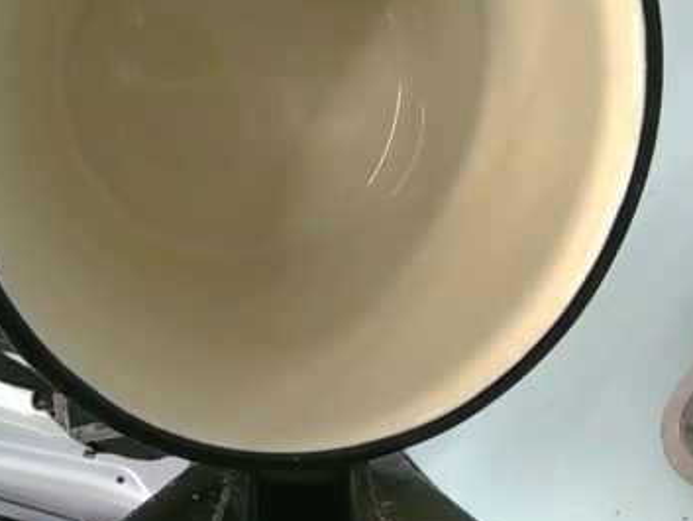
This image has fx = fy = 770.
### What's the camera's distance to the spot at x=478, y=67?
around 5.1 in

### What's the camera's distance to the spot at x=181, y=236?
around 5.2 in

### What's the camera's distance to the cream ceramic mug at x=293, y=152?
around 5.5 in

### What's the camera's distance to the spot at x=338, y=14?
around 5.4 in

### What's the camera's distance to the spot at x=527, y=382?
around 20.8 in

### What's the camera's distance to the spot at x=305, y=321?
around 5.0 in

